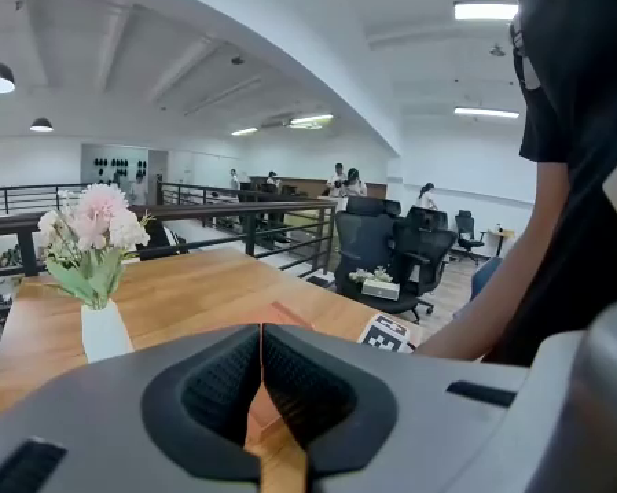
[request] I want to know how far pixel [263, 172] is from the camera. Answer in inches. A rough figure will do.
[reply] roughly 226 in
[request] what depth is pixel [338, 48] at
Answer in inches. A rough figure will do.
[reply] roughly 74 in
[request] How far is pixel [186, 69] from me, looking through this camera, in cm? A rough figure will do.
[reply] roughly 282 cm
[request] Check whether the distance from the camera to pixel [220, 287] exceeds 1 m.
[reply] no
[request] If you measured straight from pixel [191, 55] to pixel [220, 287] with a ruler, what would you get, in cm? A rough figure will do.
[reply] roughly 447 cm
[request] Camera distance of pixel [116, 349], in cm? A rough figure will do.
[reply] roughly 20 cm
